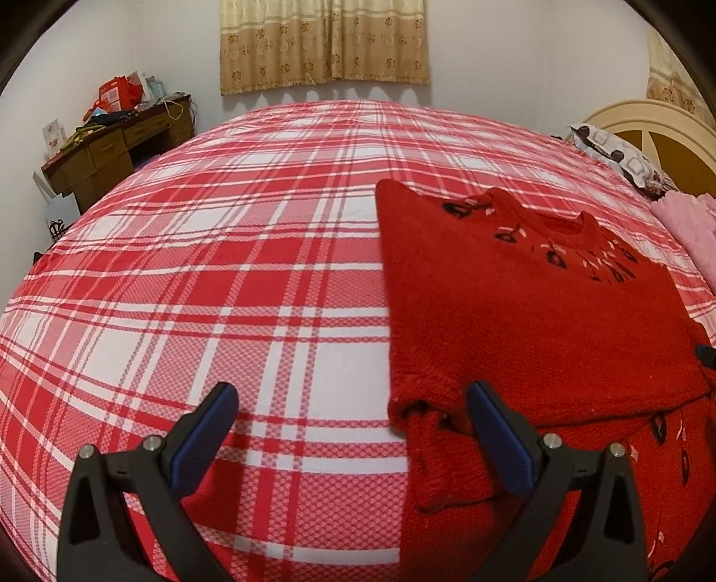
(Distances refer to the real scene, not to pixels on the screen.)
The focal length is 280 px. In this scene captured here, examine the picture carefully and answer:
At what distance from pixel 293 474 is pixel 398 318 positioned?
83 millimetres

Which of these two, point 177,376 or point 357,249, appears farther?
point 357,249

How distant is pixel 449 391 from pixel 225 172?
0.378 meters

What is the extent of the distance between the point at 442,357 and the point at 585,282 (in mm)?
162

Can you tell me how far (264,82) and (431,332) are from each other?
2.173 metres

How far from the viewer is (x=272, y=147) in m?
0.395

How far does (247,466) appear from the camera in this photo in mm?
97

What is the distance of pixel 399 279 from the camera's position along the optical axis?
0.134 m

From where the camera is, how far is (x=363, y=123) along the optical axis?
1.752 ft

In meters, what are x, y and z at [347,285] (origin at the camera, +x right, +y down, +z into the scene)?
(-0.001, -0.013, 0.171)

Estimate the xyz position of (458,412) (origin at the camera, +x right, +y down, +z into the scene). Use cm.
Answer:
(4.1, 4.1, 9.3)

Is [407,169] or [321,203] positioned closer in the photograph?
[321,203]

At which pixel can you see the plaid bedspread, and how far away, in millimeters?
(201, 267), 186 millimeters

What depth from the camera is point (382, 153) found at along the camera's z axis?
35.1 cm

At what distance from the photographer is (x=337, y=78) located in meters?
1.404

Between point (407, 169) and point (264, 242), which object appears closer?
point (264, 242)

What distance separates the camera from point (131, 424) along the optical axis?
0.332ft

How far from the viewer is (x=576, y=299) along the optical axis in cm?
13.7
